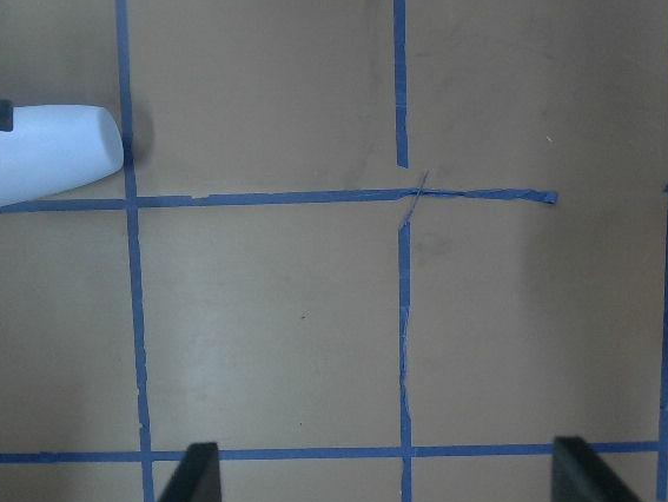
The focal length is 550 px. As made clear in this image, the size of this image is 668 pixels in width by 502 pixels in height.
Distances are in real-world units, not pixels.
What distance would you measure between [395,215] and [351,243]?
0.05 m

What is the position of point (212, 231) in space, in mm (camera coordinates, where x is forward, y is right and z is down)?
(490, -108, -17)

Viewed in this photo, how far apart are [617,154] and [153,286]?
1.398 feet

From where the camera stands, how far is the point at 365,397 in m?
0.50

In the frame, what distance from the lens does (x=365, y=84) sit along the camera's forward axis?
473 millimetres

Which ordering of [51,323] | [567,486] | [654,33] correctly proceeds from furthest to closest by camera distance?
[51,323]
[654,33]
[567,486]

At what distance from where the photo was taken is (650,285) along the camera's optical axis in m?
0.48

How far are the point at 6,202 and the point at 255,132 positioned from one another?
0.690 feet

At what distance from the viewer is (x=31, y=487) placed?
0.52 m

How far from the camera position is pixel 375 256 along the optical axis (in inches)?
19.20

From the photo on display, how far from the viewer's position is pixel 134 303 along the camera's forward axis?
499 mm

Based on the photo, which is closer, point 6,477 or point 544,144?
point 544,144

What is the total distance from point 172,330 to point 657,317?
438 mm

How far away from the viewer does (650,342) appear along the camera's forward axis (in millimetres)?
488

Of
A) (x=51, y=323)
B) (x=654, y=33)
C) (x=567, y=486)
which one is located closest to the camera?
(x=567, y=486)

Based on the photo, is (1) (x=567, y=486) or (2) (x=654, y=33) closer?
(1) (x=567, y=486)

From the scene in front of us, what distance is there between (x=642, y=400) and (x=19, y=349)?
573mm

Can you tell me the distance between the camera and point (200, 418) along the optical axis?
0.51m

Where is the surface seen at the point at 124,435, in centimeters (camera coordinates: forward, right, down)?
(51.2, -19.6, 17.2)

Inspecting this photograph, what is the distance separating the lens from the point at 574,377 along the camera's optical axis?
493 millimetres

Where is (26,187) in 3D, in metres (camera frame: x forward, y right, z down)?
(0.441, -0.246, -0.050)

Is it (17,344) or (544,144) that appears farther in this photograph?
(17,344)

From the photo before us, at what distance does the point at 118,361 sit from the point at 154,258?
0.10 metres
